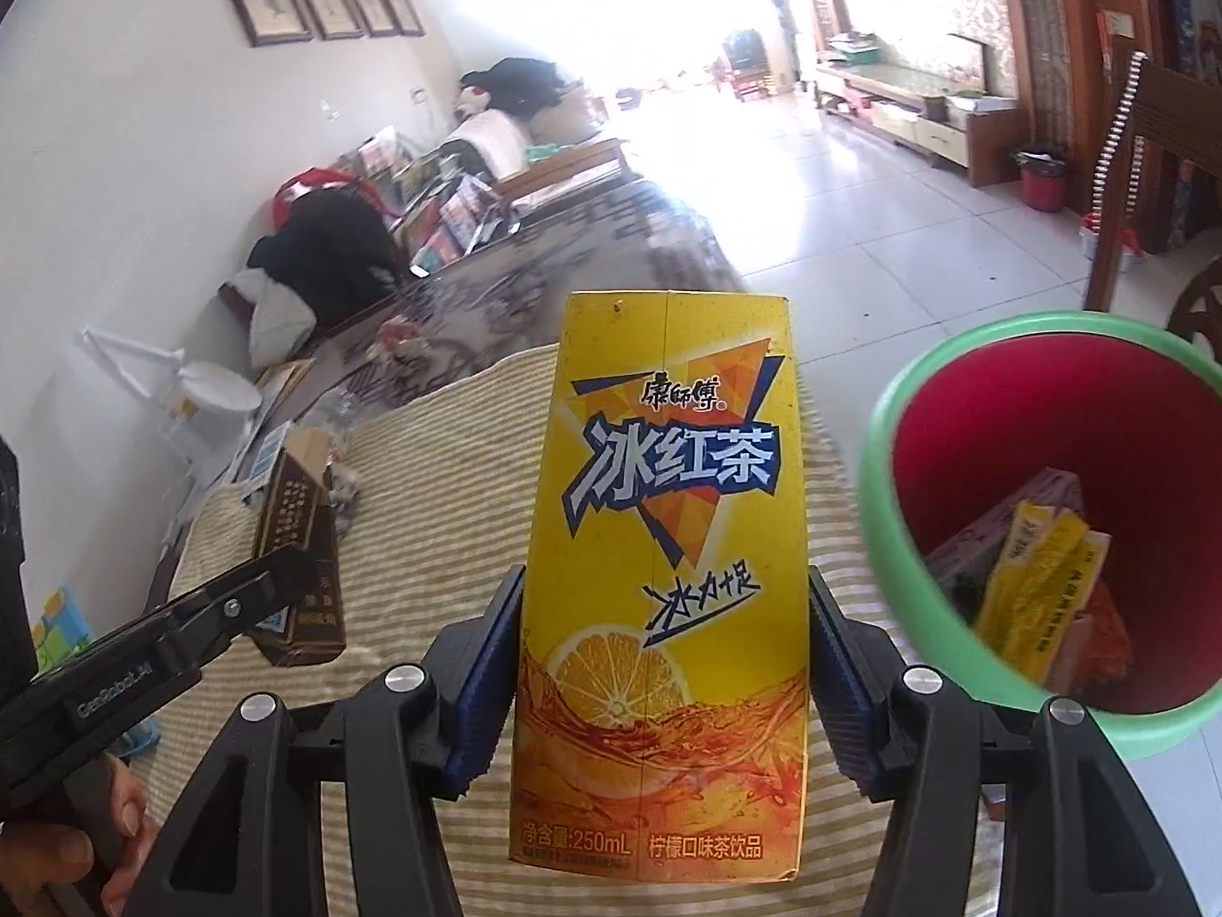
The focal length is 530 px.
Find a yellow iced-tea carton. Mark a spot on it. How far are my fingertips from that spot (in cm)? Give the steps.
Where the fingertips would meet: at (666, 593), depth ~ 12.9 cm
Yellow iced-tea carton: at (667, 581), depth ~ 9.8 cm
Ahead = object depth - fingertip depth = 9.8 - 12.9 = -3.1 cm
Right of the fingertips ~ 0.0 cm
Down from the fingertips ~ -1.1 cm
Straight-line distance = sqrt(ahead**2 + right**2 + down**2) = sqrt((-3.1)**2 + 0.0**2 + (-1.1)**2) = 3.3 cm
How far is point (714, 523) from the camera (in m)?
0.101
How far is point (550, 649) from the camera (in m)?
0.094
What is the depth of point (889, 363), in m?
1.376
